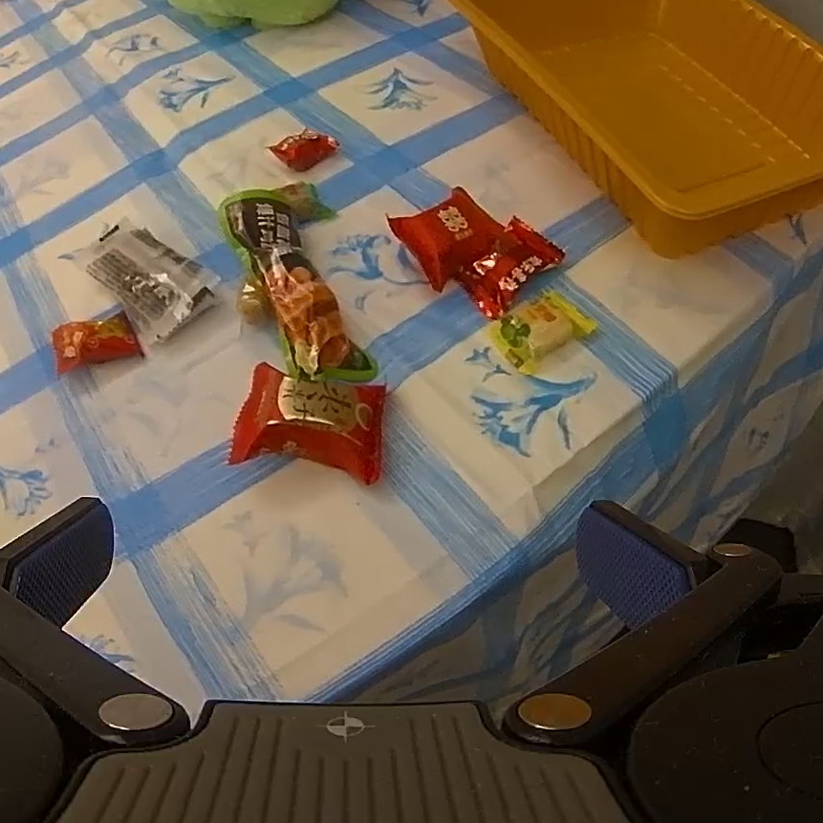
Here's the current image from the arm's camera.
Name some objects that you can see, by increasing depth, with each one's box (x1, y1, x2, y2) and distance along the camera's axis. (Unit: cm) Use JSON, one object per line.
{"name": "red snack packet", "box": [228, 363, 386, 486], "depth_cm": 29.4}
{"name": "yellow candy packet", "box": [488, 292, 597, 373], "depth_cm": 32.0}
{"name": "red snack packet", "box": [457, 218, 565, 319], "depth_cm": 34.0}
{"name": "red snack packet", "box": [387, 187, 503, 292], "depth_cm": 34.2}
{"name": "red snack packet", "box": [52, 312, 143, 375], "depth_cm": 34.9}
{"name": "green snack package", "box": [219, 190, 378, 383], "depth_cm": 35.7}
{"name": "red snack packet", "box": [269, 129, 339, 172], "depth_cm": 42.0}

